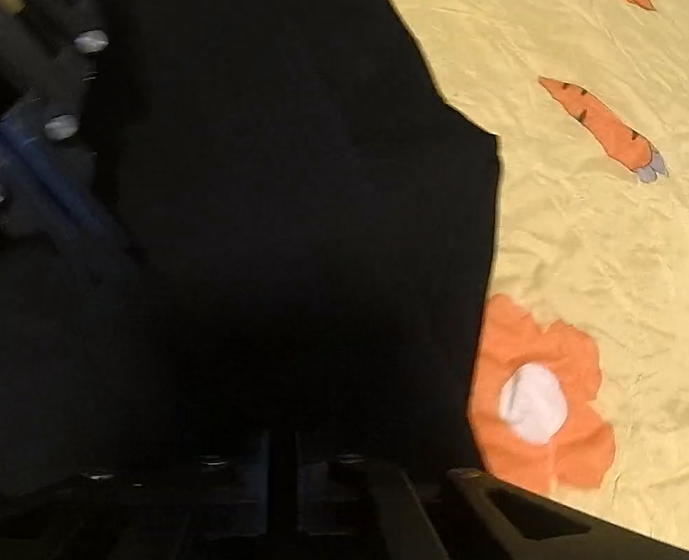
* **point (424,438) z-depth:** 7 in
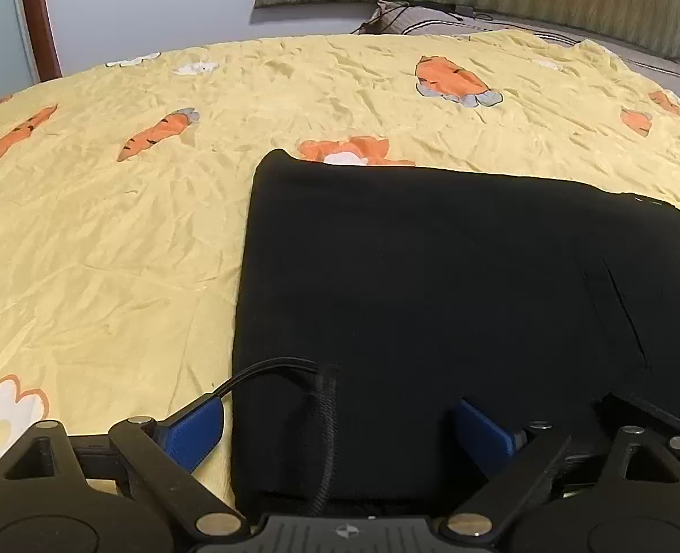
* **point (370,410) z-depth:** 6 in
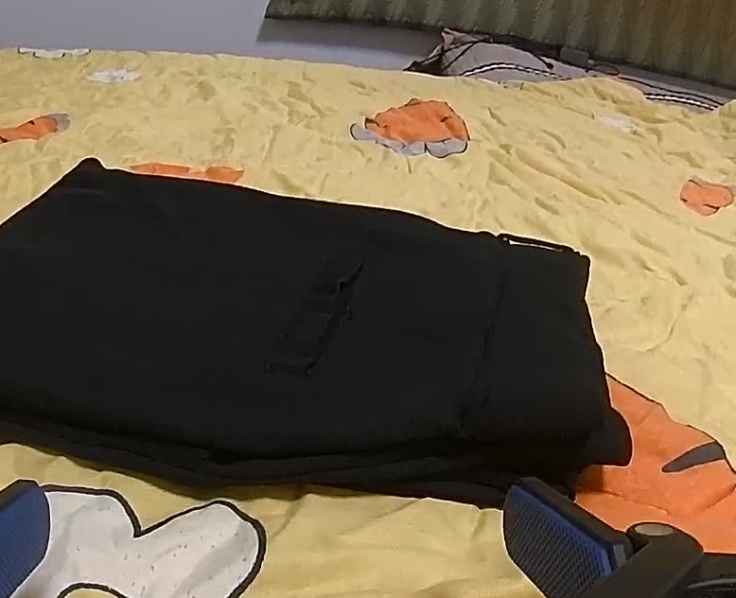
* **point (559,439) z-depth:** 9 in
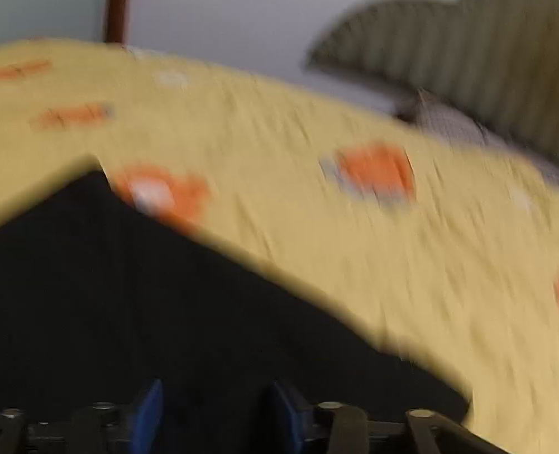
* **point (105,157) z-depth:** 14 in
